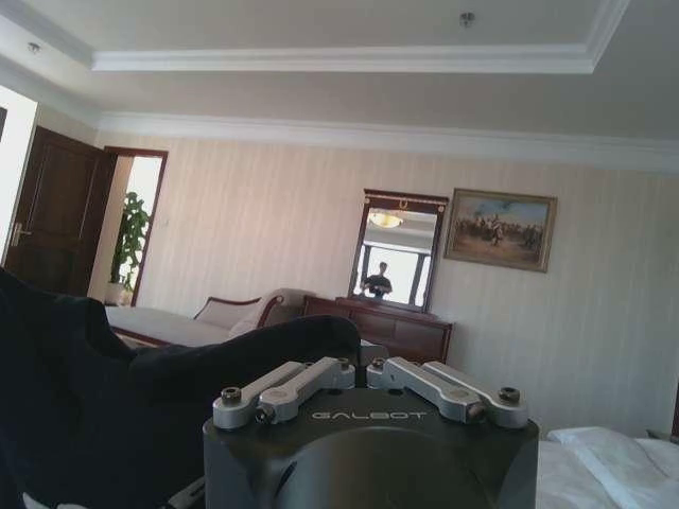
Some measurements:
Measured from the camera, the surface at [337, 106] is 140.2 in away.
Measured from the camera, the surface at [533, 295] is 129.4 in away.
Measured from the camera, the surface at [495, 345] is 131.1 in away.
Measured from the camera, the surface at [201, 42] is 123.0 in away.
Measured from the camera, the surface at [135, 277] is 182.2 in away.
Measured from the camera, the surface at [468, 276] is 136.1 in away.
